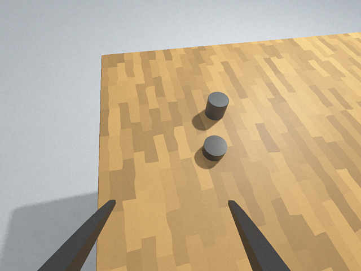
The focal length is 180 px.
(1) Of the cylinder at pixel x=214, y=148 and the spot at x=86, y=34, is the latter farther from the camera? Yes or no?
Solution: Yes.
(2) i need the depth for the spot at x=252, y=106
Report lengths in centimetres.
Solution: Estimated at 44.0 cm.
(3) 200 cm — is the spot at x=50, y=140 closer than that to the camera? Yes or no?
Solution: Yes.
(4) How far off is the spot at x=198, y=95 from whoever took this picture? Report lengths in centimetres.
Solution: Roughly 45.5 cm.
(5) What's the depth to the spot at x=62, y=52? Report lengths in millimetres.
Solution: The camera is 1717 mm from the spot at x=62, y=52.
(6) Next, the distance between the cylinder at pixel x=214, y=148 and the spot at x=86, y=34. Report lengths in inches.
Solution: It comes to 86.7 in.
